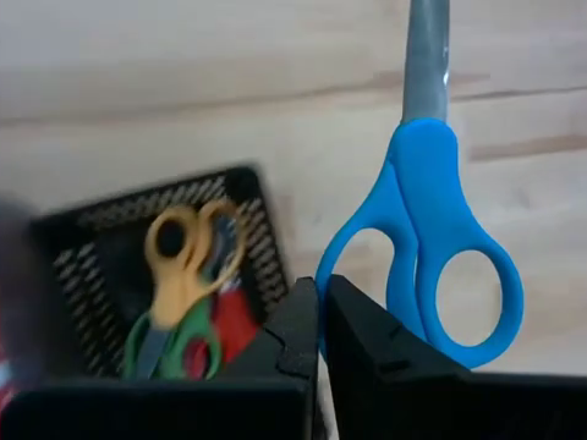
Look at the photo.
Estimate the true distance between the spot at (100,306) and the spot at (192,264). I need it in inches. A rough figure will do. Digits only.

2

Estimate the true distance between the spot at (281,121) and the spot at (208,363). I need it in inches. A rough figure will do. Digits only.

6

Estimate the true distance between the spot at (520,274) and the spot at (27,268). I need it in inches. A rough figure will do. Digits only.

13

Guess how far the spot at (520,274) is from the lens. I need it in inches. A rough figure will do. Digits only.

12

